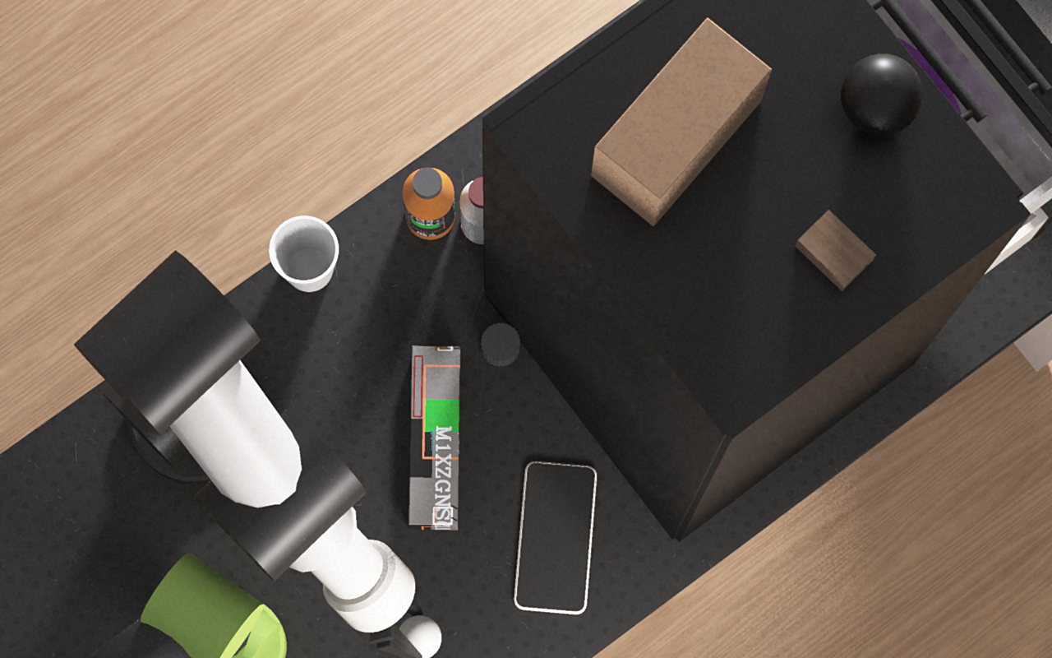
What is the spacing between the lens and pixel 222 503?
241.1 centimetres

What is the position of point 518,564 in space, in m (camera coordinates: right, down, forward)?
(-0.008, 0.243, 2.822)

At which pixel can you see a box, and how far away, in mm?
[434, 437], 2817 mm

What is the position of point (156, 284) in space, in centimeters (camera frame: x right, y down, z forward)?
(-30.5, -3.6, 225.8)

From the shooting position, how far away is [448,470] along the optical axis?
281.0cm

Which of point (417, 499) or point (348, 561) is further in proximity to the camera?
point (417, 499)

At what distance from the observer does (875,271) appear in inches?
88.22

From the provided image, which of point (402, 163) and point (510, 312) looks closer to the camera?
point (510, 312)

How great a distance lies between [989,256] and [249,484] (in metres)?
0.669

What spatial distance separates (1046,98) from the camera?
294.1 cm

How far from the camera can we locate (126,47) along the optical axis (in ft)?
12.574

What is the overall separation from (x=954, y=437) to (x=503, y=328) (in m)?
1.082

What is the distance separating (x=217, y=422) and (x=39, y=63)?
163.2 cm

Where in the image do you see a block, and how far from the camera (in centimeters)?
(835, 250), 222.2 centimeters

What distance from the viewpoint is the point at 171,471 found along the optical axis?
2.810 m

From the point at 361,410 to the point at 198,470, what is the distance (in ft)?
0.598

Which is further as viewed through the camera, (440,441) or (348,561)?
(440,441)

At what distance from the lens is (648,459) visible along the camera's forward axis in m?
2.634

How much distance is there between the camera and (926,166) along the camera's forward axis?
2260mm
